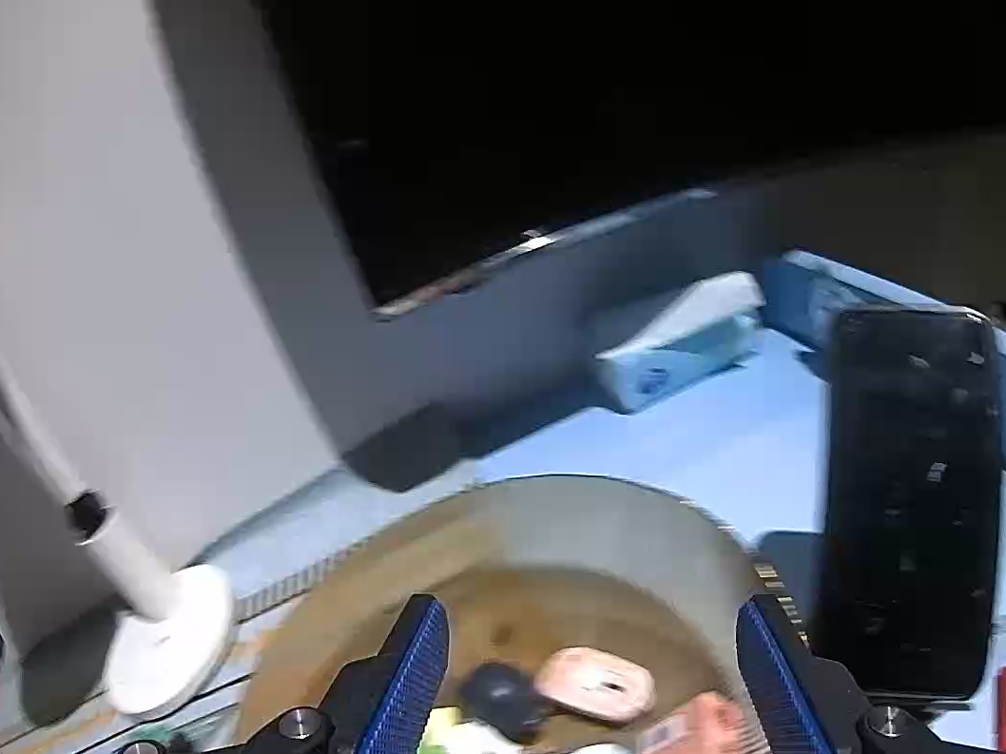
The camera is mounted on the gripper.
the pink oval tag length estimate	2.4 inches
